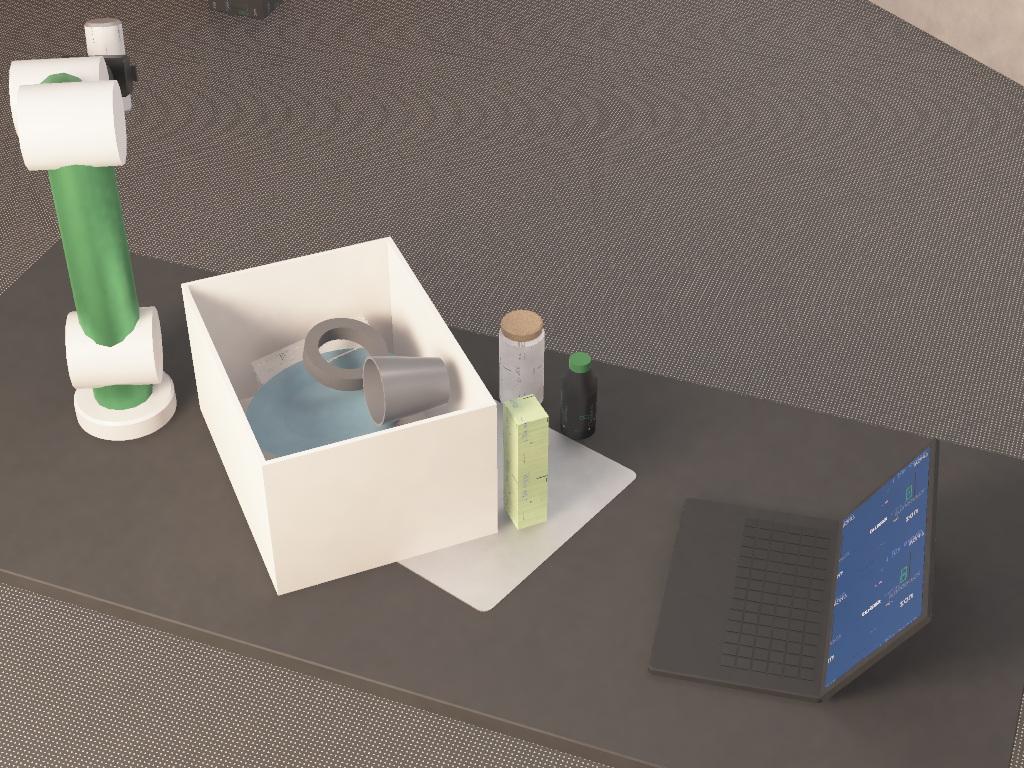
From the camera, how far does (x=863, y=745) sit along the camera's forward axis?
1.927 m

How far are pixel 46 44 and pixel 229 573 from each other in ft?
10.094

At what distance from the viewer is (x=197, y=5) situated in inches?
196.25

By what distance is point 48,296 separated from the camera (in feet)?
8.574

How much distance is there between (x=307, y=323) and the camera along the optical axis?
237.3 cm

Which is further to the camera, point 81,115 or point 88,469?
point 88,469

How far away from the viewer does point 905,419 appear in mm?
3494

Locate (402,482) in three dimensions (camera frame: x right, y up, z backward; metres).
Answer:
(-0.137, -0.123, -2.077)

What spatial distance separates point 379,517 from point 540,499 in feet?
0.730

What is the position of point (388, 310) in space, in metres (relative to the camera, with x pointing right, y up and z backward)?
(-0.179, 0.107, -2.416)

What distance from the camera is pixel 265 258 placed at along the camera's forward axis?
3.955 metres

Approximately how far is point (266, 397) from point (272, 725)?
0.839 meters

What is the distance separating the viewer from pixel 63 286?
103.71 inches

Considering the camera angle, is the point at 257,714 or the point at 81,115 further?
the point at 257,714

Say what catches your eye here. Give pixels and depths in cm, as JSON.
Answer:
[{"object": "bottle", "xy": [578, 398], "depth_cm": 229.7}]

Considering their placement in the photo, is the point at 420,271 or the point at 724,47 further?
the point at 724,47

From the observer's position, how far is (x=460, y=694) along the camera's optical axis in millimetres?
1987

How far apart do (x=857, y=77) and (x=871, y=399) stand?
142.1cm
